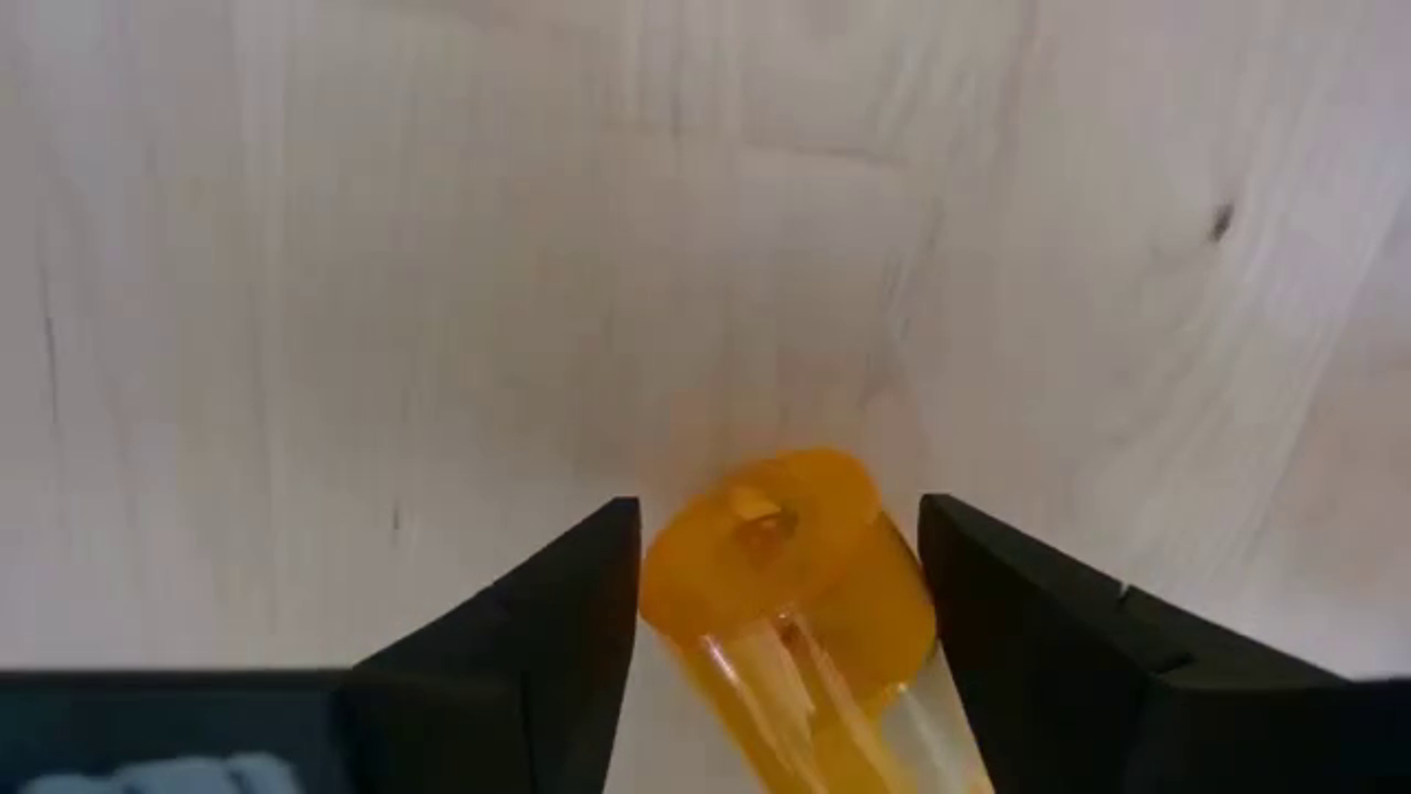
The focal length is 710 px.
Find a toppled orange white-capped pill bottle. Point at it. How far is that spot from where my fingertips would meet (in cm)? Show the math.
Where the fingertips would meet: pixel (777, 520), depth ≈ 10.9 cm
Toppled orange white-capped pill bottle: pixel (785, 598), depth ≈ 9.0 cm
Ahead = object depth - fingertip depth = 9.0 - 10.9 = -1.9 cm
Right of the fingertips ≈ -0.1 cm
Down from the fingertips ≈ 0.7 cm
Straight-line distance = √(ahead² + right² + down²) = √((-1.9)² + (-0.1)² + 0.7²) = 2.0 cm
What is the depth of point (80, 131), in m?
0.087
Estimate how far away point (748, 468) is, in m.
0.117
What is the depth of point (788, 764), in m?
0.093
